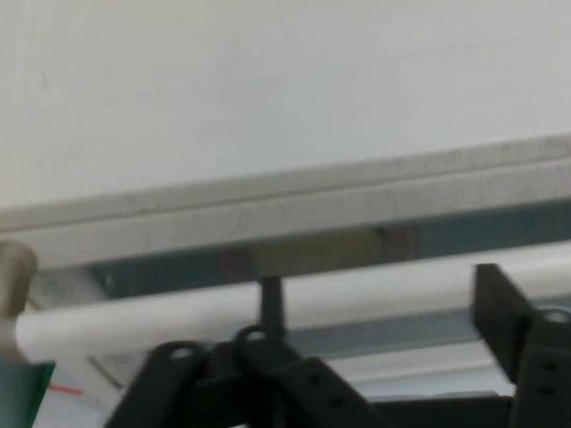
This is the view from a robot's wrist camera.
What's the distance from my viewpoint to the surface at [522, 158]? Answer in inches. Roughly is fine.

Looks like 11 in.

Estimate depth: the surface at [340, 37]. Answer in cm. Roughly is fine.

Its depth is about 30 cm.

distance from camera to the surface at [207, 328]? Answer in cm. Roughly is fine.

Around 25 cm.

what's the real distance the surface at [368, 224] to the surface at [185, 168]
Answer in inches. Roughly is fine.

Close to 4 in.

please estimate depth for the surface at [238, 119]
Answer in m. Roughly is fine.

Roughly 0.28 m.

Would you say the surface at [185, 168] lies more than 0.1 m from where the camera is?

Yep.

